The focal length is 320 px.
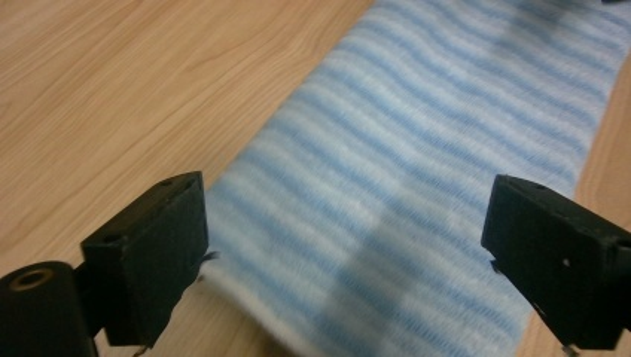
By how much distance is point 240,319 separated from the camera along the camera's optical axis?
0.440 feet

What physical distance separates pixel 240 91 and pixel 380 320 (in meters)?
0.132

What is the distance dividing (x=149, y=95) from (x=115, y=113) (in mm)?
19

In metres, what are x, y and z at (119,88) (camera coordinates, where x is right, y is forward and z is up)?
(-0.104, 0.171, 0.048)

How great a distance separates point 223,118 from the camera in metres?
0.168

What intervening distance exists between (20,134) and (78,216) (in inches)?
2.18

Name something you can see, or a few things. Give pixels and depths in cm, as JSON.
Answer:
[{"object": "cloth", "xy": [432, 186], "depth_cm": 15.6}]

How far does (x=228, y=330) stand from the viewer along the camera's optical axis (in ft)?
0.433

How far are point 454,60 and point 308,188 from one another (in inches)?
4.59

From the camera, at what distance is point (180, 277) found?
8.1cm

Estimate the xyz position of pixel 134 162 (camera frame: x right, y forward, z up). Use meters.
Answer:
(-0.088, 0.156, 0.008)

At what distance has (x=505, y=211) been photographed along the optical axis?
0.284 ft

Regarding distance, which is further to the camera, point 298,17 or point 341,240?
point 298,17

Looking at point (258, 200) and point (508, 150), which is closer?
point (258, 200)

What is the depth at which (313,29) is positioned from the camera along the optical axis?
19.4 centimetres

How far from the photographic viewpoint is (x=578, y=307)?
65mm

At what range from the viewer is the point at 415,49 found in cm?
18.0

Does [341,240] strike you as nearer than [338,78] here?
Yes
